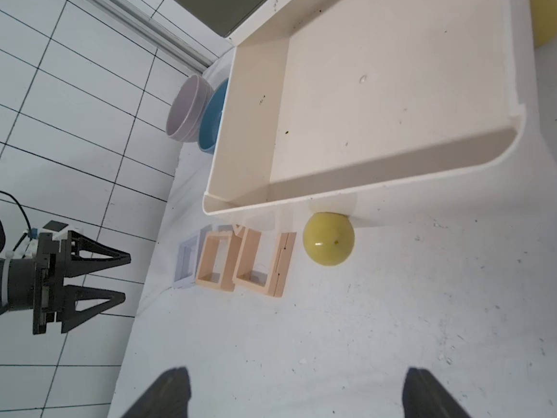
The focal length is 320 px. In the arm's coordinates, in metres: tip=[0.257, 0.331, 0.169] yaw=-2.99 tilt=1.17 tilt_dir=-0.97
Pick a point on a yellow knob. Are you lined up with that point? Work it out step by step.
Yellow knob: at (328, 239)
Going straight down, the gripper lands at: (484, 394)
Error right in the picture ≈ -0.025 m
Error up in the picture ≈ 0.066 m
Picture right, in the arm's axes = (cos(yaw), sin(yaw)) = (cos(-2.99), sin(-2.99)) = (-0.989, -0.151)
Picture up, in the arm's axes = (-sin(yaw), cos(yaw)) = (0.151, -0.989)
Move = error right · picture right + error up · picture up = -0.025 · (-0.989, -0.151) + 0.066 · (0.151, -0.989) = (0.035, -0.061) m
New position = tip + move = (0.257, 0.331) + (0.035, -0.061) = (0.292, 0.270) m
Length of the move = √(0.035² + (-0.061)²) = 0.070 m
Lined up (within 0.02 m)? 0.070 ≥ 0.02, so no
